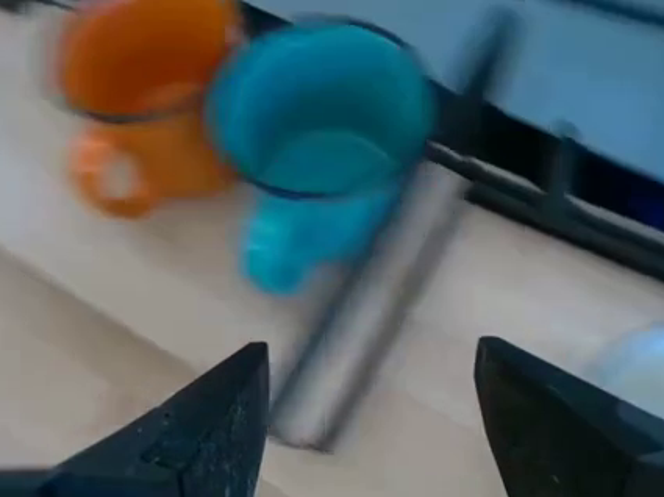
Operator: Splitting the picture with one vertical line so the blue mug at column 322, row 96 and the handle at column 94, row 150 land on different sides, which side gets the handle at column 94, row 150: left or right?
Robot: Left
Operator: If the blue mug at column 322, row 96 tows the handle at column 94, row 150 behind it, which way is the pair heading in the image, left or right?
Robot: Right
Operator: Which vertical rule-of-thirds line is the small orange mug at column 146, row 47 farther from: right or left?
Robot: Right
